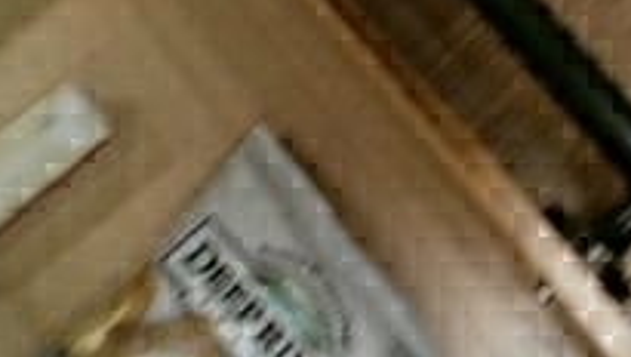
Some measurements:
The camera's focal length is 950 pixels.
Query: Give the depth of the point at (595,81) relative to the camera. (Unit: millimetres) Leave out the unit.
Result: 343
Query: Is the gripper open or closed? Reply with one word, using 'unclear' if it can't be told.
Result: Unclear
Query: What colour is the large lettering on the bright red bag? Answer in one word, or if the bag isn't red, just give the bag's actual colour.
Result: Grey
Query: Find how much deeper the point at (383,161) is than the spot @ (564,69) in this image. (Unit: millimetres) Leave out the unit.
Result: 69
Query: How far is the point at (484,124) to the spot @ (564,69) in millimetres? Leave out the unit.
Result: 75
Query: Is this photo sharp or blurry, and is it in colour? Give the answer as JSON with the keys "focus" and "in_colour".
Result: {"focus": "blurry", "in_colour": true}
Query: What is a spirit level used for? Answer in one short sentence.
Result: It shows whether a surface is level or upright.
